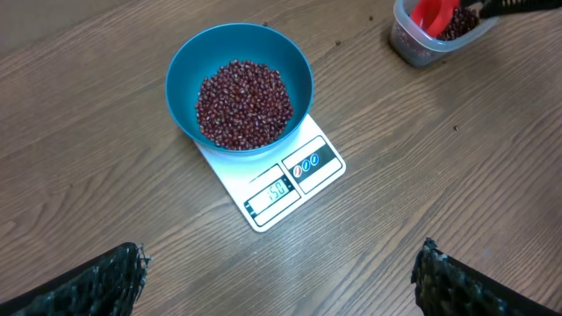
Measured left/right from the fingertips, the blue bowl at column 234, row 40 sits 6.0 centimetres to the left.
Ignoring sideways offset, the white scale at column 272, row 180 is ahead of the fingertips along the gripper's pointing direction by 25.4 centimetres.
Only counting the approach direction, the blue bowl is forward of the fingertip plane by 32.2 centimetres.
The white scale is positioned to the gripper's left.
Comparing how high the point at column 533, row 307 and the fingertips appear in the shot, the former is lower.
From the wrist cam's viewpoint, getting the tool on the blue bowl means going up.
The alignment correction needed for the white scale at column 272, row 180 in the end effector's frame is 1.2 centimetres to the left and 11.8 centimetres down.
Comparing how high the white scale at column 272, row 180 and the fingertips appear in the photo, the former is higher.
